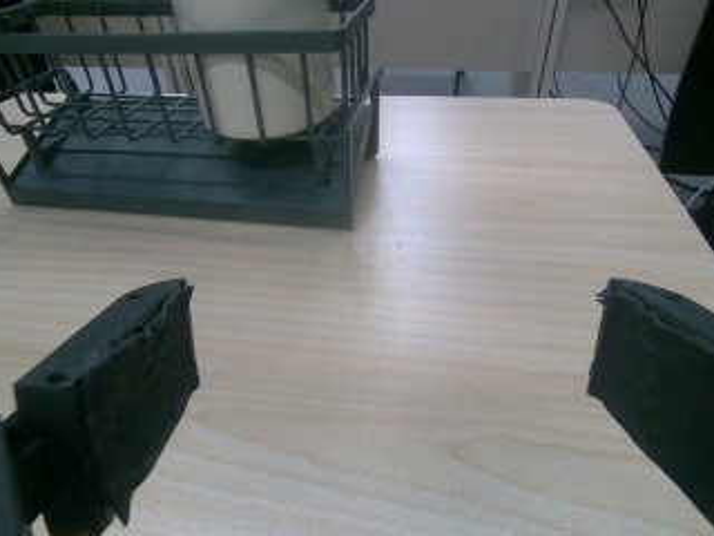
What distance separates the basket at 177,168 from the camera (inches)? 11.7 inches
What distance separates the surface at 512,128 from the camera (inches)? 14.9 inches
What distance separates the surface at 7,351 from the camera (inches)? 8.3 inches
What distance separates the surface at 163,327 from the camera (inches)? 3.2 inches
